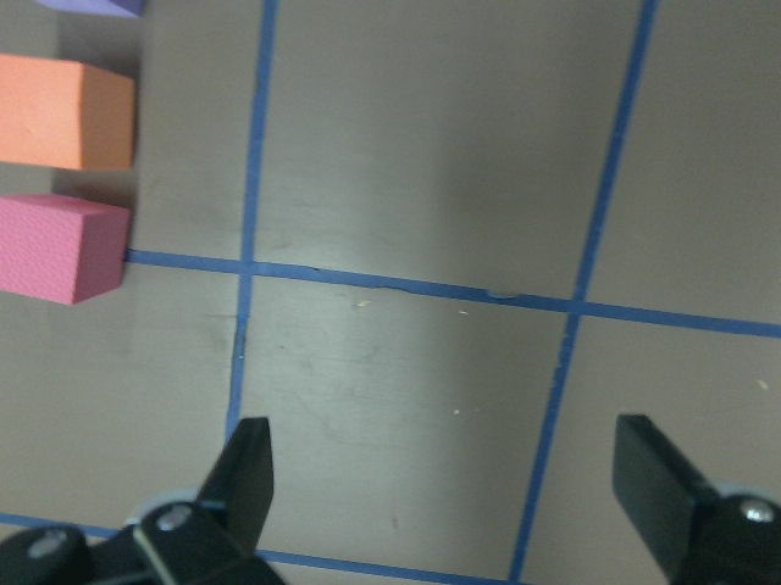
By how much, and which way, is the orange block off to the side of the gripper? -> The lateral move that lines the hand up with the orange block is 213mm left.
The orange block — depth? -> The orange block is at a depth of 335mm.
The orange block - up or down from the tool axis in the wrist image? -> Aiming the end effector at the orange block requires, in the camera image, a move up.
